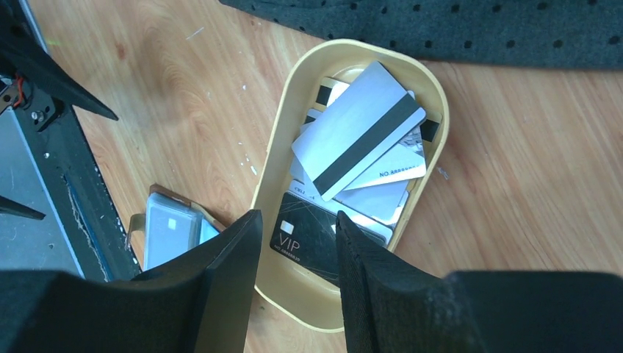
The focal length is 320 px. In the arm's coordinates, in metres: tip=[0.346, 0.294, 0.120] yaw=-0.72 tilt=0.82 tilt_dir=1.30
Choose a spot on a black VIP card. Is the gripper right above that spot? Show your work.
Black VIP card: at (303, 233)
Going straight down, the gripper lands at: (343, 190)
Error right in the image ≈ -0.040 m
Error up in the image ≈ -0.041 m
Image right, in the arm's axes = (cos(yaw), sin(yaw)) = (cos(-0.72), sin(-0.72)) = (0.752, -0.659)
Image up, in the arm's axes = (-sin(yaw), cos(yaw)) = (0.659, 0.752)
Move = error right × image right + error up × image up = -0.040 × (0.752, -0.659) + (-0.041) × (0.659, 0.752) = (-0.057, -0.004) m
New position = tip + move = (0.346, 0.294) + (-0.057, -0.004) = (0.289, 0.290) m
Length of the move = √((-0.057)² + (-0.004)²) = 0.057 m
Lined up (within 0.02 m)? 0.057 ≥ 0.02, so no
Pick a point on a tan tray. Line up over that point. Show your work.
Tan tray: at (305, 297)
Going straight down, the gripper lands at: (343, 190)
Error right in the image ≈ -0.035 m
Error up in the image ≈ -0.092 m
Image right, in the arm's axes = (cos(yaw), sin(yaw)) = (cos(-0.72), sin(-0.72)) = (0.752, -0.659)
Image up, in the arm's axes = (-sin(yaw), cos(yaw)) = (0.659, 0.752)
Move = error right × image right + error up × image up = -0.035 × (0.752, -0.659) + (-0.092) × (0.659, 0.752) = (-0.087, -0.046) m
New position = tip + move = (0.346, 0.294) + (-0.087, -0.046) = (0.259, 0.248) m
Length of the move = √((-0.087)² + (-0.046)²) = 0.098 m
Lined up before moving (within 0.02 m)? 0.098 ≥ 0.02, so no
